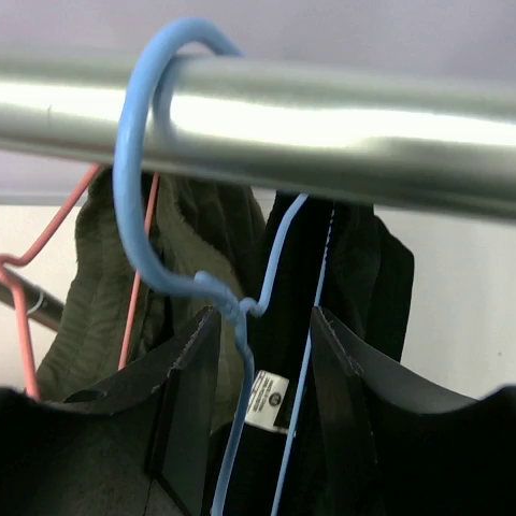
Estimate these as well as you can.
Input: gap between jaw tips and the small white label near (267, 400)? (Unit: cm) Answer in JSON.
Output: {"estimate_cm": 11.3}
